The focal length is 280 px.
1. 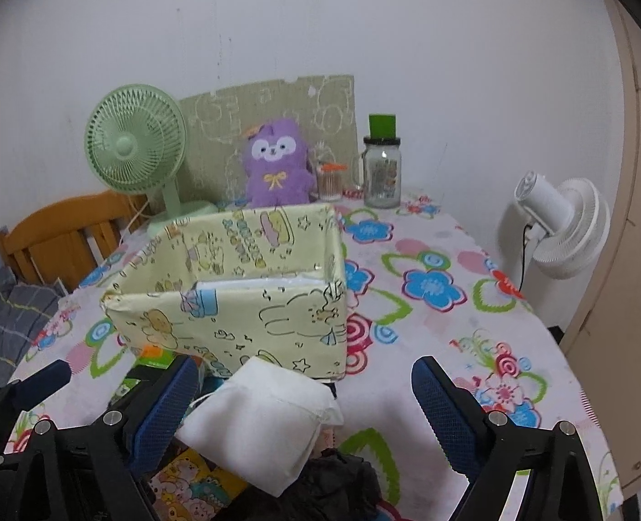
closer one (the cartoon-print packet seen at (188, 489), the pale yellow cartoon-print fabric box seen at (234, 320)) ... The cartoon-print packet
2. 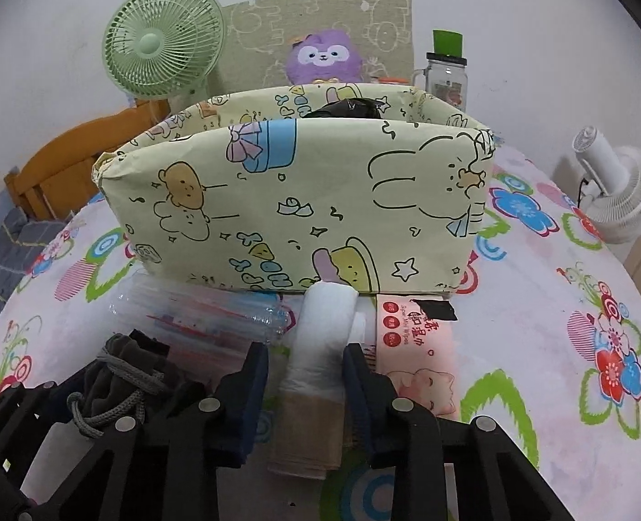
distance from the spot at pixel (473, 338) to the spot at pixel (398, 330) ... 46 mm
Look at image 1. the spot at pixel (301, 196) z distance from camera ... 535 mm
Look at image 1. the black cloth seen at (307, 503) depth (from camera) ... 106 mm
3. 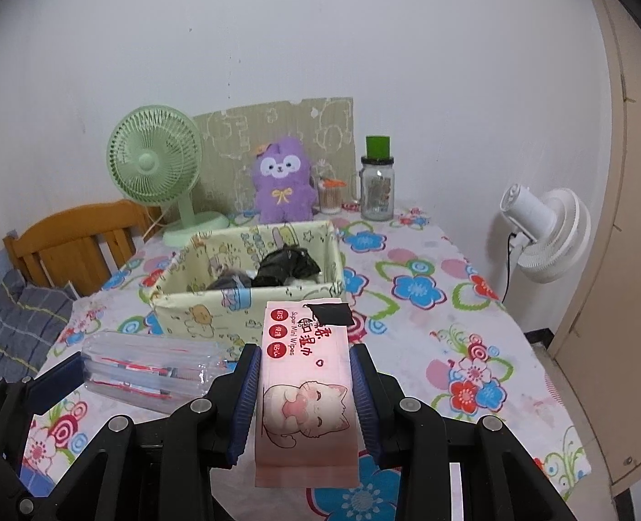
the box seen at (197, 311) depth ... 239 mm
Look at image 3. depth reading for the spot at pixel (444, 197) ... 731 mm
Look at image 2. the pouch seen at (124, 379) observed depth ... 92 mm
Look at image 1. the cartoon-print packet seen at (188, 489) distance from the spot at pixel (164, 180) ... 492 mm
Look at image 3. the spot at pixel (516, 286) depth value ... 904 mm
